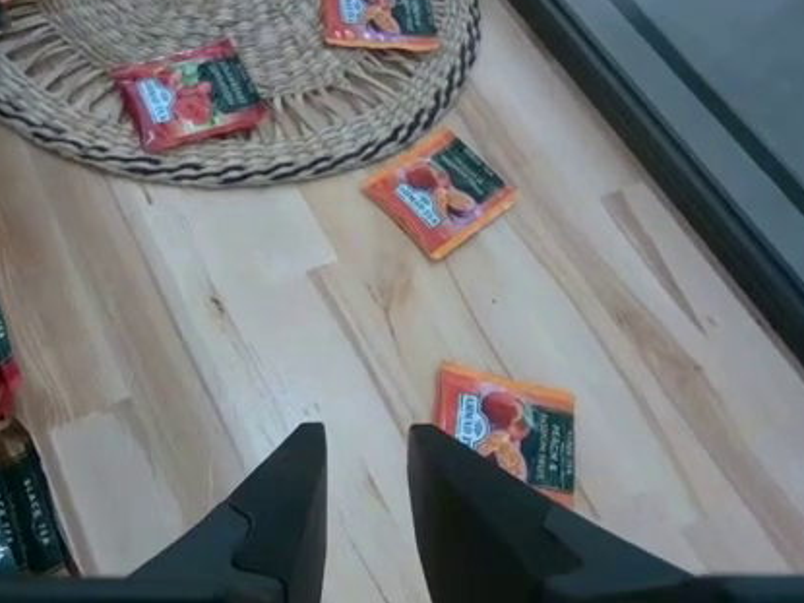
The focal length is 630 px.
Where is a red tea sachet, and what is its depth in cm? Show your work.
Position in the image: (186, 92)
Opposite edges: (131, 111), (251, 81)
Apparent size = √((251 − 131)² + (111 − 81)²) = 124 px
Real size ≈ 7.3 cm
Distance from the camera = focal length × real size / apparent size = 630 × 7.3 / 124 = 37.1 cm
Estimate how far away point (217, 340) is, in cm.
32.2
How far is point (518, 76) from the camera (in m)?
0.434
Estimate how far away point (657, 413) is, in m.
0.346
